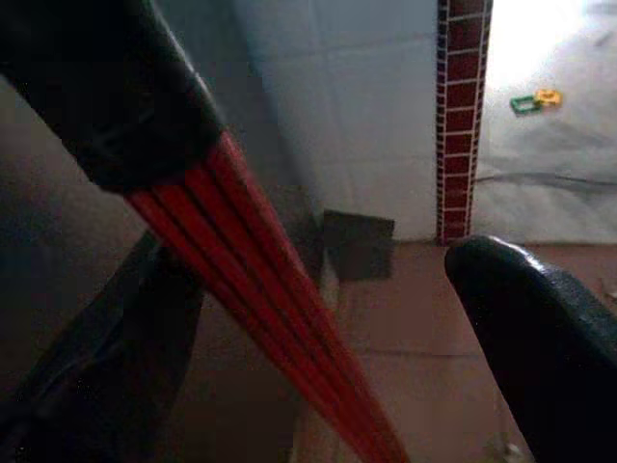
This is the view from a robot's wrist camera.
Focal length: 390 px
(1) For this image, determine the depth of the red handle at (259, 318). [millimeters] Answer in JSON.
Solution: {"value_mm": 81}
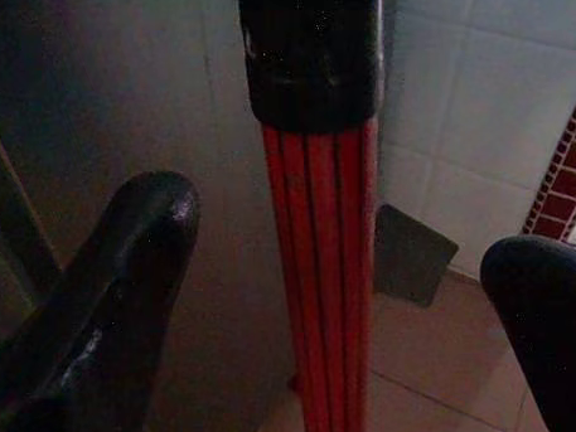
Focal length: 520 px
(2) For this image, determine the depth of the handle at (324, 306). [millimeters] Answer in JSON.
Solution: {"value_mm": 114}
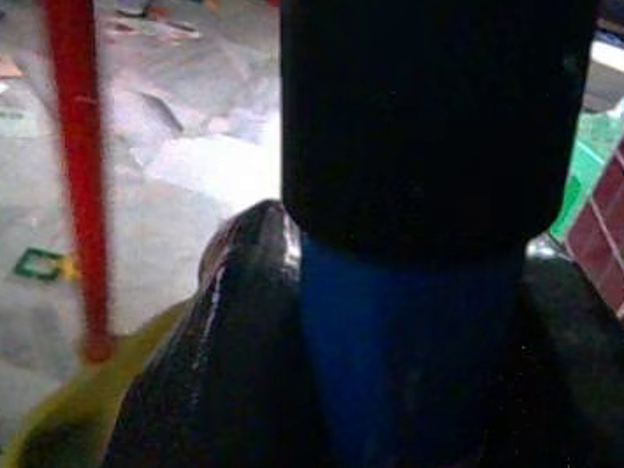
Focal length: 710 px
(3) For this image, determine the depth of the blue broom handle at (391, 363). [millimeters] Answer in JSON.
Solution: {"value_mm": 62}
